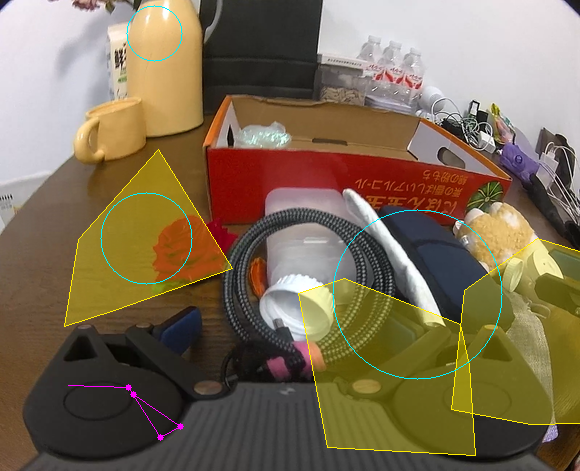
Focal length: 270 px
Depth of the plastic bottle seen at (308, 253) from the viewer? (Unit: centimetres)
Roughly 15.0 cm
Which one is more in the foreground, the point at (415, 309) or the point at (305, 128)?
The point at (415, 309)
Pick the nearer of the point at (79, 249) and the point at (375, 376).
The point at (375, 376)
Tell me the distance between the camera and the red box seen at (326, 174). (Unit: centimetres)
Roughly 20.2 cm
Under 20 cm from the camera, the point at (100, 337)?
Yes
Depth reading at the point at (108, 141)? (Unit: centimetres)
Roughly 30.7 cm
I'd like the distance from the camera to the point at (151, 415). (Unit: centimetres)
Roughly 4.4 cm
